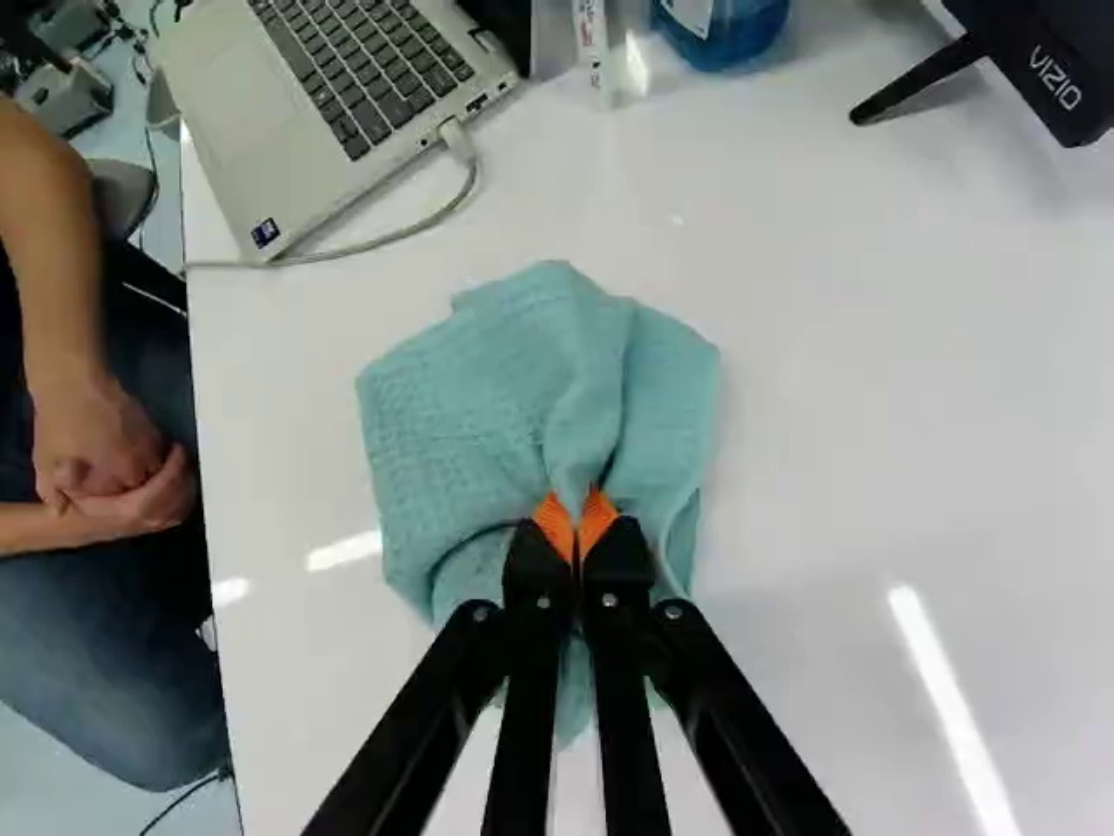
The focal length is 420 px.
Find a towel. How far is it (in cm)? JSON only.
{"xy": [496, 410], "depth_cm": 17.5}
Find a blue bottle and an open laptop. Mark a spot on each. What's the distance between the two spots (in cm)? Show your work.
Blue bottle: pixel (724, 28), depth ~ 23.4 cm
Open laptop: pixel (368, 87), depth ~ 28.7 cm
Difference across the image ~ 23.2 cm
Depth difference = 28.7 - 23.4 = 5.3 cm
Straight-line distance = sqrt(difference across the image**2 + depth difference**2) = sqrt(23.2**2 + 5.3**2) = 23.8 cm
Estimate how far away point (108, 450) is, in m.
0.39
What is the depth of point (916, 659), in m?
0.18
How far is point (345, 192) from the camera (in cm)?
27.0
